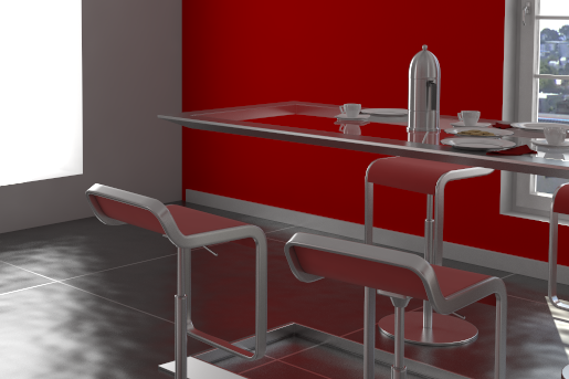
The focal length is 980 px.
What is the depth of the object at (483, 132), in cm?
315.2
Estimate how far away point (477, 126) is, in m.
3.360
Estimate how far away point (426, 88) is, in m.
3.242
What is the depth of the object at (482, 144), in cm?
290.4
